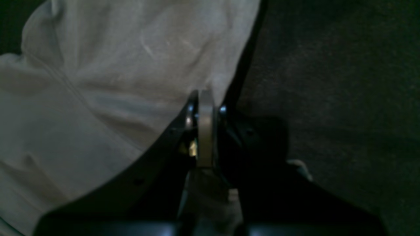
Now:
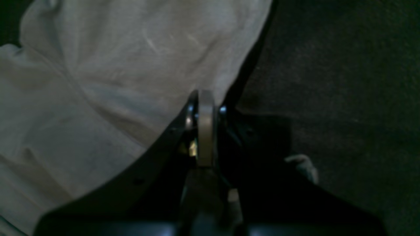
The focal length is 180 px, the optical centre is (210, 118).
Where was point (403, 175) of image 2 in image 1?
[392, 180]
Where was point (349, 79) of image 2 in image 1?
[337, 88]
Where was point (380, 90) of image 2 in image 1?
[366, 98]
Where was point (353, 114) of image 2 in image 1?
[341, 121]
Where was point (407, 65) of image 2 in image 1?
[392, 73]
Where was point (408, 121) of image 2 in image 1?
[395, 127]
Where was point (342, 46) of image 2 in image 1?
[329, 56]
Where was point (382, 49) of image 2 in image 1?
[368, 58]
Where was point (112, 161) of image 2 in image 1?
[112, 166]
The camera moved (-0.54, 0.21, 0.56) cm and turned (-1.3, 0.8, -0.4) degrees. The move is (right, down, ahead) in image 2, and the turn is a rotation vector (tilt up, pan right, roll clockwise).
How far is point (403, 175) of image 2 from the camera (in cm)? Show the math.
Match in image 1: (392, 180)
Lens distortion: too large to triangulate
Depth by eye ≈ 10.2 cm
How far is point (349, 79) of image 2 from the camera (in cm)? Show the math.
Match in image 1: (337, 88)
Lens distortion: small
With the camera's turn undone = (337, 88) rotated by (1.3, -0.8, 0.4) degrees = (334, 85)
Disparity in x = 334 - 349 = -15 px
Pixels from centre = 334 - 210 = 124 px
Depth = (focal length * move right - pixels from centre * move ahead) / disparity = (180 * (-0.54) - 124 * 0.56) / (-15) = (-97.2 - 69.44) / (-15) = -166.64 / (-15) = 11.1 cm
